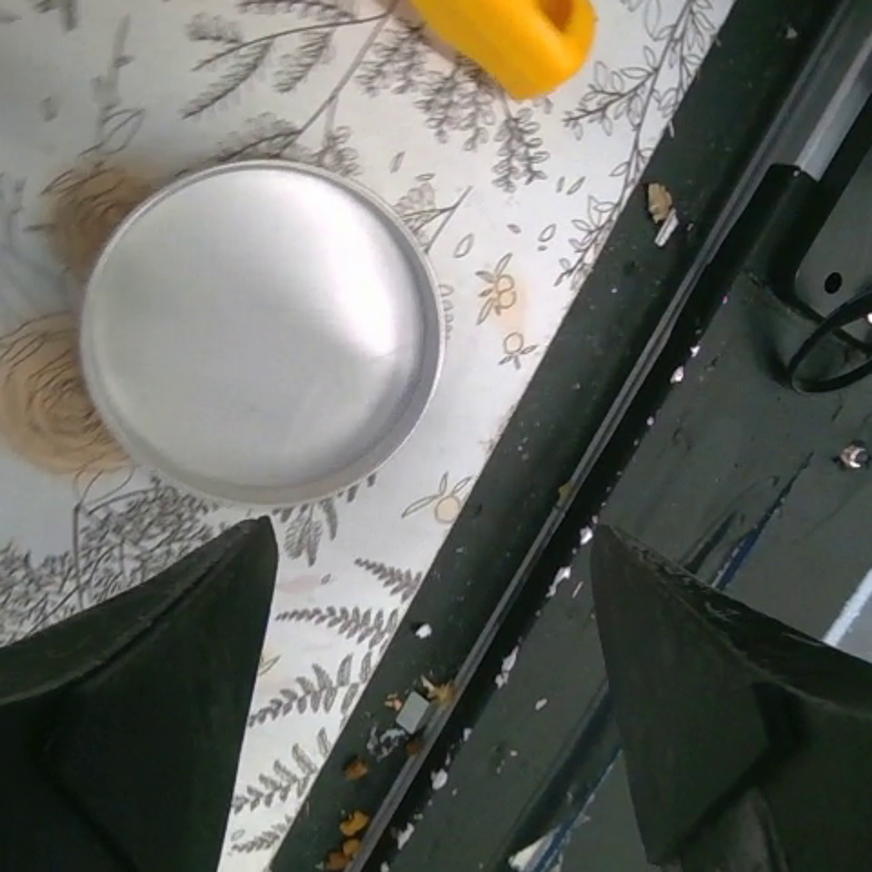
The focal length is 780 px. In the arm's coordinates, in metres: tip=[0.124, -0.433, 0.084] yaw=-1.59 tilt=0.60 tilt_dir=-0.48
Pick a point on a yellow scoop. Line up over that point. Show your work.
Yellow scoop: pixel (524, 37)
Going straight down, the gripper lands at: (356, 431)
Gap right in the image ≈ 0.033 m
Gap up in the image ≈ 0.094 m
Image right, in the arm's axes = (cos(yaw), sin(yaw)) = (cos(-1.59), sin(-1.59)) = (-0.019, -1.000)
Image up, in the arm's axes = (-sin(yaw), cos(yaw)) = (1.000, -0.019)
Move = gap right × image right + gap up × image up = 0.033 × (-0.019, -1.000) + 0.094 × (1.000, -0.019) = (0.093, -0.035) m
Target = tip + move = (0.124, -0.433) + (0.093, -0.035) = (0.217, -0.468) m
Distance to move = √(0.093² + (-0.035)²) = 0.099 m
Lined up to begin with (within 0.02 m)? 0.099 ≥ 0.02, so no
